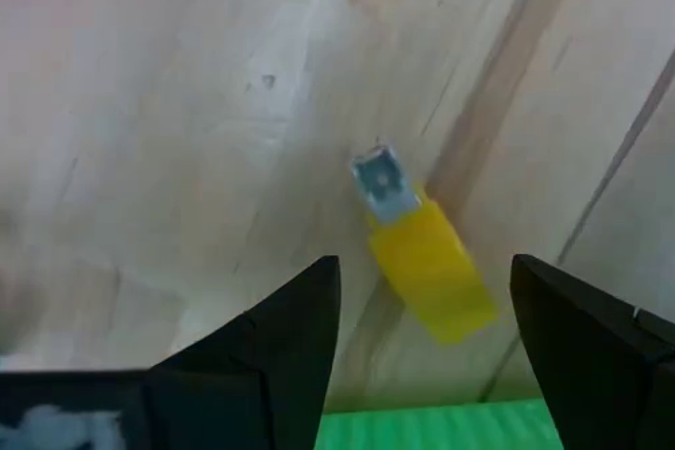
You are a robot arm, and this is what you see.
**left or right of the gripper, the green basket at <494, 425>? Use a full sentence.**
In the photo, the green basket at <494, 425> is found to the right of the gripper.

